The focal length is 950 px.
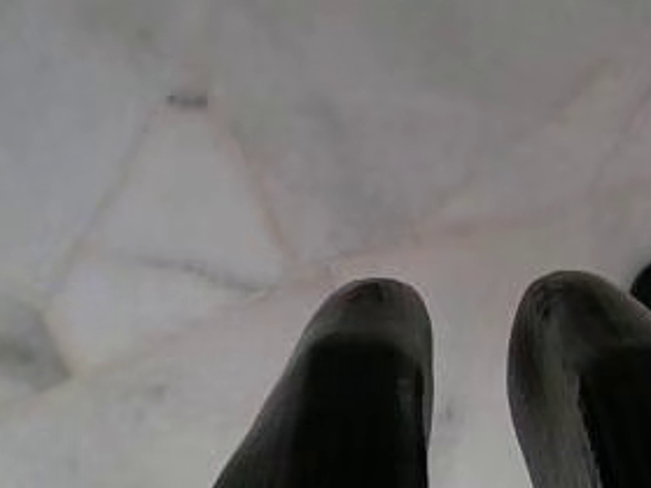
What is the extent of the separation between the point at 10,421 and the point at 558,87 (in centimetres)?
50.2

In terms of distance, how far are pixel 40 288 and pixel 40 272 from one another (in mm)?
13

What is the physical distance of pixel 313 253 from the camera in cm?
70.9

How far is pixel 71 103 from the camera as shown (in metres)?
0.78

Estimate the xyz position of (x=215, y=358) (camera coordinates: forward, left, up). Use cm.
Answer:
(73.1, 8.2, -8.8)

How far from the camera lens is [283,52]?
72.1 centimetres

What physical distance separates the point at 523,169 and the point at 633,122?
0.08 metres

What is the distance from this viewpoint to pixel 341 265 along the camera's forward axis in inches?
27.63

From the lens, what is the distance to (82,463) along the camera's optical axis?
2.503 feet

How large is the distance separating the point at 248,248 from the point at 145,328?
0.10 metres

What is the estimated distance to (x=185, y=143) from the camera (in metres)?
0.74

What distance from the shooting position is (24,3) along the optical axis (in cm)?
79.7

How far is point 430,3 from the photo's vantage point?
0.69m

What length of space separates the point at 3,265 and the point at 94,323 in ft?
0.31

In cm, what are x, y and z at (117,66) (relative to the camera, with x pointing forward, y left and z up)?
(76.3, 16.2, 13.9)

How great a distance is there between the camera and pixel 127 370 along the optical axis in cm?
75.3

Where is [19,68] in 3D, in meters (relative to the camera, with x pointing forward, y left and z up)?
(0.793, 0.247, 0.142)

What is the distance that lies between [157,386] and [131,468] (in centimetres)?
6.8
